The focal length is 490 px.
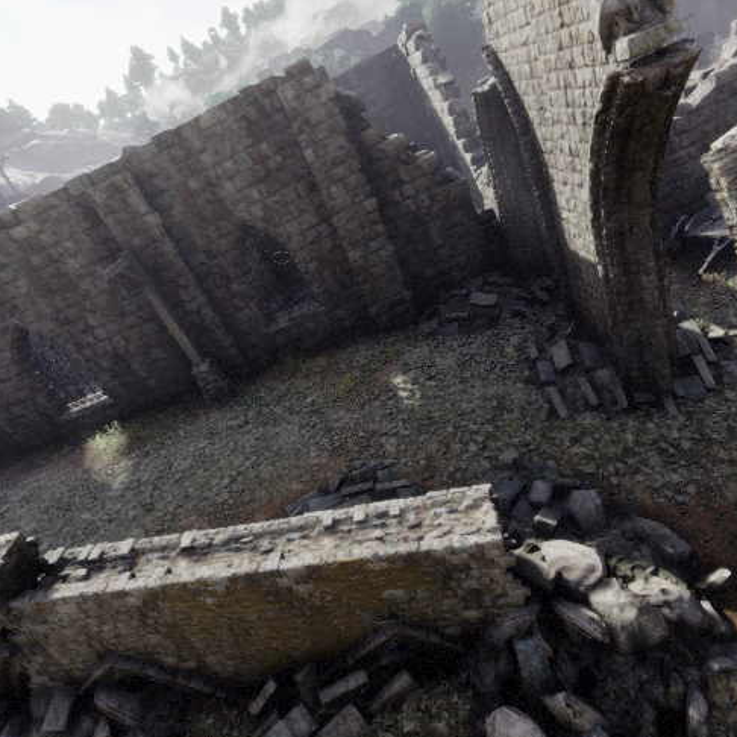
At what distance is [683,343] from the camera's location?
9.13 meters

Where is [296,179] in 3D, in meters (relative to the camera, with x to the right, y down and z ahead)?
(-1.92, -5.10, 13.04)

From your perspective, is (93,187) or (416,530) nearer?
(416,530)

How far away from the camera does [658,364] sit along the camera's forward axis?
8208mm

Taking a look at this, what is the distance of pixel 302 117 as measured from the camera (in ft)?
39.6

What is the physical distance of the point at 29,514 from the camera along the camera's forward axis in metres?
12.8

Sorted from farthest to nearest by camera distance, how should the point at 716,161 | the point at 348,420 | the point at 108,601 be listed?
the point at 348,420
the point at 108,601
the point at 716,161

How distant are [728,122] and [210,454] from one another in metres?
16.5

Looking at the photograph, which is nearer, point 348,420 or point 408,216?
point 348,420

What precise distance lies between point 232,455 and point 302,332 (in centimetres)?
484

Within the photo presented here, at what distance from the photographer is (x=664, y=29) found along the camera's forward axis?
508cm

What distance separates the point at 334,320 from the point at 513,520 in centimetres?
915

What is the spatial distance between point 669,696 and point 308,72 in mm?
13695

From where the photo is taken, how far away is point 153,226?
43.1ft

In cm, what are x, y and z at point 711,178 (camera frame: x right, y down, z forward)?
(330, -183, 450)

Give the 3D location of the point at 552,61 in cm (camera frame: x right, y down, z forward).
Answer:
(275, -458, 704)

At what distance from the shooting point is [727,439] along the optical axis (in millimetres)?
7703

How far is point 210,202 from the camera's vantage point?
13.2 meters

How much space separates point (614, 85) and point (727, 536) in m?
6.21

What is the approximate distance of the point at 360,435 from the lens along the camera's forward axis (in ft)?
35.2

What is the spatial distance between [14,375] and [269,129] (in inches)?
427

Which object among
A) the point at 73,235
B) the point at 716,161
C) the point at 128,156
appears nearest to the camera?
the point at 716,161

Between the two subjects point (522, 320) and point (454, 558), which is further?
point (522, 320)
